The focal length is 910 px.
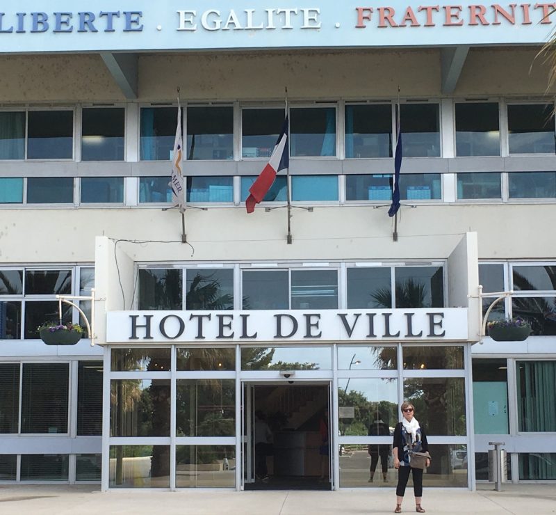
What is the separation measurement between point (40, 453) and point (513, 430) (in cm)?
916

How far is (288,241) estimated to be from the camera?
57.9ft

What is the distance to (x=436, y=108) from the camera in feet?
59.7

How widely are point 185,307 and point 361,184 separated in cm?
421

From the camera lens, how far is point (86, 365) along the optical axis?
1803 cm

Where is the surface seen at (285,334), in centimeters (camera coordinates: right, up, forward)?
(14, -132, 1566)

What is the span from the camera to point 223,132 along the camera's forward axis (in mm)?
18266

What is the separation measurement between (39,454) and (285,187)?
23.3 feet

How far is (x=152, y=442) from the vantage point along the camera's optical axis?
15.8m

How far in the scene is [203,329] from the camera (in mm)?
15758

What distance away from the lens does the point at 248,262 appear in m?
17.7

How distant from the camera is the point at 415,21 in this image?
16.4 m

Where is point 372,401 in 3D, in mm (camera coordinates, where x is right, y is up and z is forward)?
(1625, -2489, 15727)

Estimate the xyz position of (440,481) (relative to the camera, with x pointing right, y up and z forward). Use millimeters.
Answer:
(2737, -3768, 15367)

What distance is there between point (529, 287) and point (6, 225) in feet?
33.9

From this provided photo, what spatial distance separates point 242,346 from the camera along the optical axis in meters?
16.0

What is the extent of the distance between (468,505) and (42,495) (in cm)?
717

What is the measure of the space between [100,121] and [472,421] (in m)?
9.34
